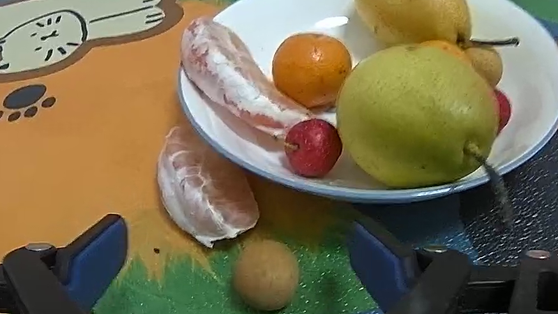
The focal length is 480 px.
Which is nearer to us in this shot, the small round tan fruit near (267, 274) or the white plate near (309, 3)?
The nearer one is the small round tan fruit.

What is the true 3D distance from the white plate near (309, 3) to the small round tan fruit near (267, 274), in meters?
It comes to 0.198 m.

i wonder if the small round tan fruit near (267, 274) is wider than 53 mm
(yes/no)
no

